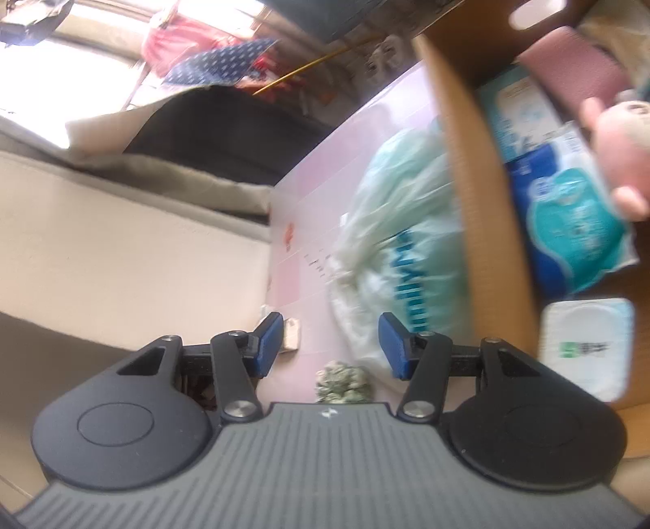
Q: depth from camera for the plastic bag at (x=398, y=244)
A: 25.4 centimeters.
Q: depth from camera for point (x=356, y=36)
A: 122.8 centimeters.
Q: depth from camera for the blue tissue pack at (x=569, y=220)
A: 17.1 centimeters.
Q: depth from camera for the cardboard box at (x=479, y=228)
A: 17.4 centimeters.
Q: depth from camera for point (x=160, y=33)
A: 108.2 centimeters.
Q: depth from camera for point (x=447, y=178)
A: 24.4 centimeters.
